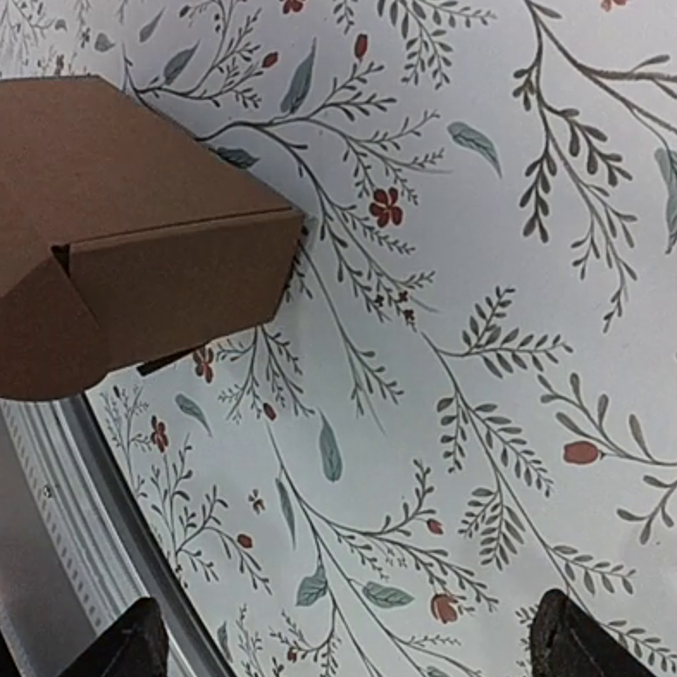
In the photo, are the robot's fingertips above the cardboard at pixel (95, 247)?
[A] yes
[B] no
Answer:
[B] no
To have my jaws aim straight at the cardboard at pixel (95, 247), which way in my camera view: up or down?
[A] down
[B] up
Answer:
[B] up
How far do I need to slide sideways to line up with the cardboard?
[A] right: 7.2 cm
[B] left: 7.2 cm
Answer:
[B] left: 7.2 cm
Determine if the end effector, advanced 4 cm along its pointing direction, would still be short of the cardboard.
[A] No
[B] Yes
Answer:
[B] Yes
